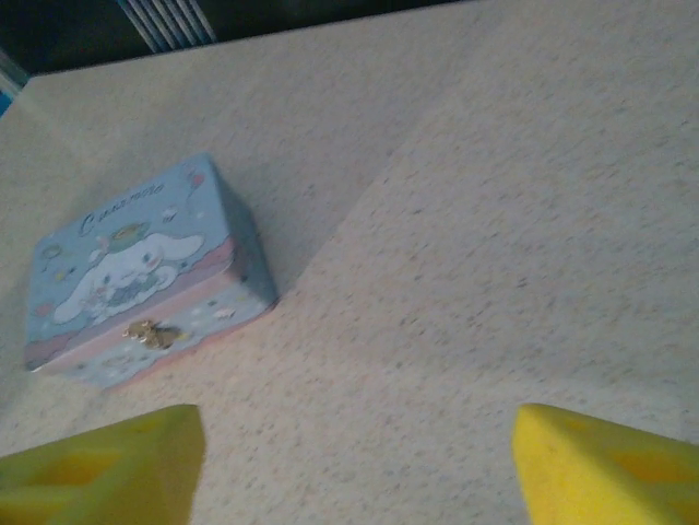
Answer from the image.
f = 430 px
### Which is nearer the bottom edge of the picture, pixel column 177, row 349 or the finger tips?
the finger tips

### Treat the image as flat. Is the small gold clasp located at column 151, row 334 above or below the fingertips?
above

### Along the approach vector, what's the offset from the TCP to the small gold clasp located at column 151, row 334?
18.7 cm

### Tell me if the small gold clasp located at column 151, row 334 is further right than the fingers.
no

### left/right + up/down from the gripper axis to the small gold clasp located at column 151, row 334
left 14.8 cm and down 10.9 cm

